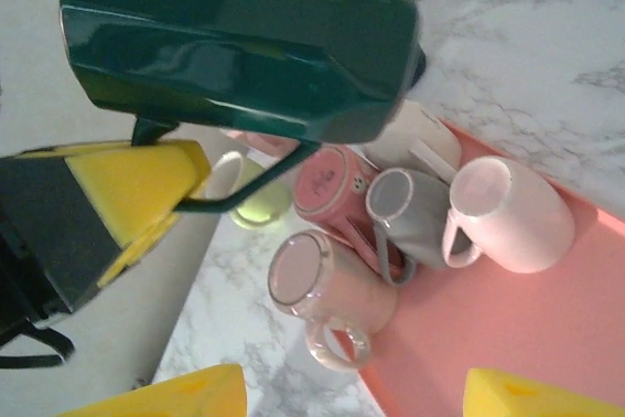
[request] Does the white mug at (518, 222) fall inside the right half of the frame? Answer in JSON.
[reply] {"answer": "yes"}
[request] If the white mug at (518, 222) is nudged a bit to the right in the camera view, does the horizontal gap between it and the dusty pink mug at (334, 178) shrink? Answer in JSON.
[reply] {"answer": "no"}
